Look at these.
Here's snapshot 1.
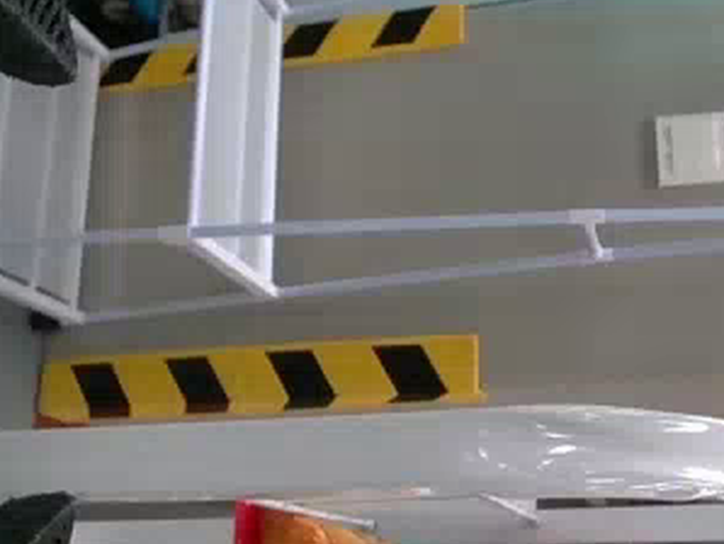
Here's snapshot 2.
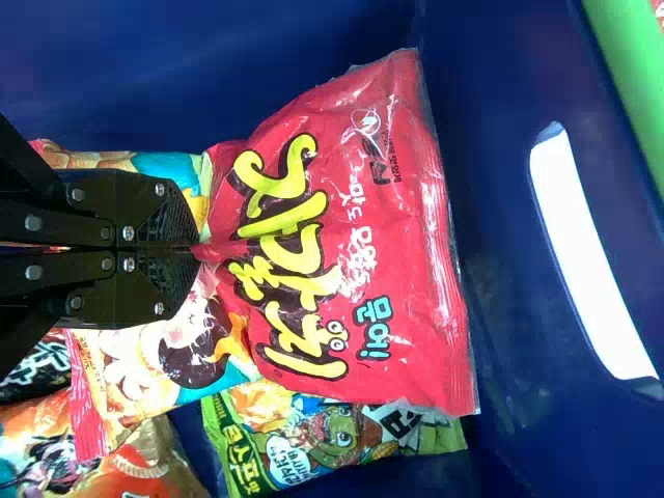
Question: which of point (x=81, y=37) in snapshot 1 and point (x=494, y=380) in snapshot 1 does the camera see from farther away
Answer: point (x=81, y=37) in snapshot 1

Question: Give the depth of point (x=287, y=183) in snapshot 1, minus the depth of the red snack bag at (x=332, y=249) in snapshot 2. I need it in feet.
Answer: 5.1 ft

